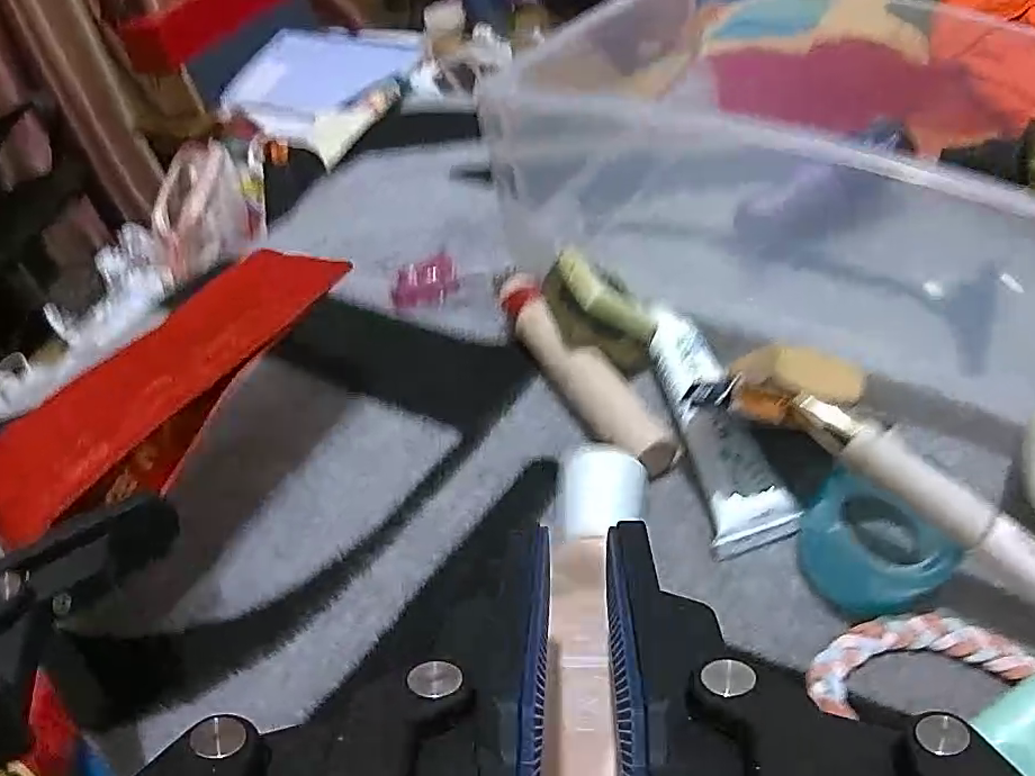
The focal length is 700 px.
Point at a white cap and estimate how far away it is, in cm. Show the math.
Position in the image: (602, 481)
Edge pixels: (558, 492), (645, 492)
Apparent size = 645 − 558 = 87 px
Real size ≈ 2.1 cm
Depth = focal length × real size ÷ apparent size = 700 × 2.1 ÷ 87 = 16.9 cm
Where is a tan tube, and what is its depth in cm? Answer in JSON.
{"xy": [583, 375], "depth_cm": 19.4}
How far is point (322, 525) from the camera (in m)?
0.184
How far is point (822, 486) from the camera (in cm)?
15.7
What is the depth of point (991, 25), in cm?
22.0
